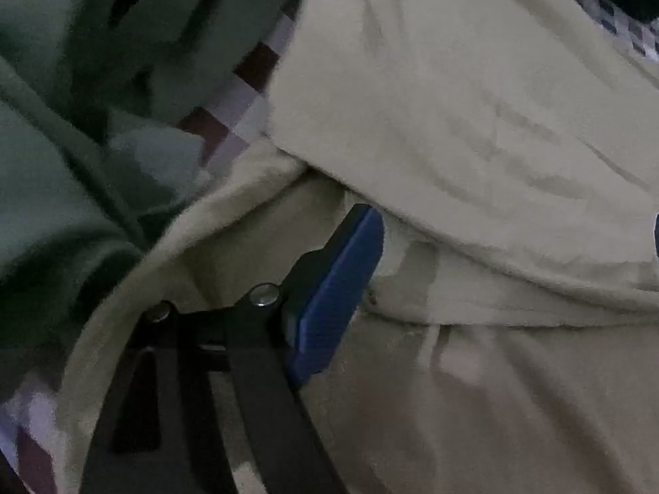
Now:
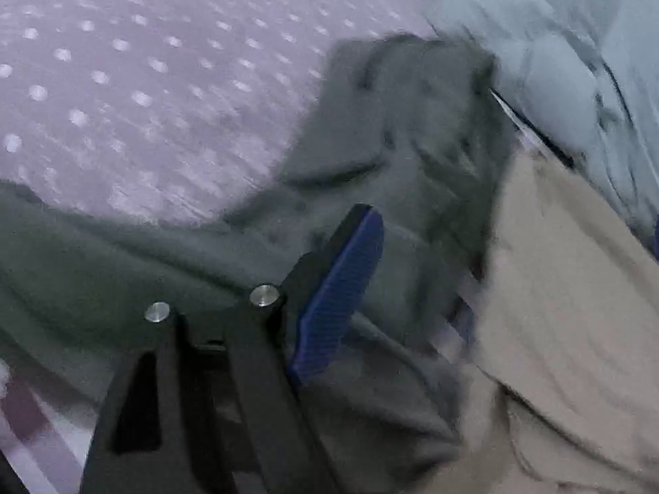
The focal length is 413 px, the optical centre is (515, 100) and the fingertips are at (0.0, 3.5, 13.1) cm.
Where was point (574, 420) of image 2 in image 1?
[457, 213]
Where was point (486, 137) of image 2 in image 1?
out of view
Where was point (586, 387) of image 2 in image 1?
[482, 161]
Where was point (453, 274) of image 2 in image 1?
[251, 17]
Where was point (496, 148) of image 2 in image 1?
out of view
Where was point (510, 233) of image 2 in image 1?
out of view
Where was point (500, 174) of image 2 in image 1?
out of view
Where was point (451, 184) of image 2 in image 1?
out of view
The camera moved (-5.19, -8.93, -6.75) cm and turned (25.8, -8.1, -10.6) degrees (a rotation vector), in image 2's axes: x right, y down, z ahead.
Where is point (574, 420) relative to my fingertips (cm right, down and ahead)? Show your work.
Same point in image 1: (457, 213)
Lens distortion: too large to triangulate
Estimated depth ≈ 20.3 cm
Right of the camera ≈ 3.8 cm
Down from the camera ≈ 20.4 cm
From the fingertips = (right, down, depth) − fingertips = (3.8, 20.4, 20.3) − (0.0, 3.5, 13.1) = (3.8, 16.9, 7.2) cm
Between the fingers? no
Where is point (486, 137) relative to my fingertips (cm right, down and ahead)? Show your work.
Same point in image 1: out of view, so can't triangulate
Estimated depth ≈ 34.7 cm
Right of the camera = (x − centre x) × depth / focal length = (486 − 515) × 34.7 / 413 = -2.4 cm
Down from the camera = (y − centre y) × depth / focal length = (137 − 100) × 34.7 / 413 = 3.1 cm
From the fingertips = (right, down, depth) − fingertips = (-2.4, 3.1, 34.7) − (0.0, 3.5, 13.1) = (-2.4, -0.4, 21.6) cm
Between the fingers? no
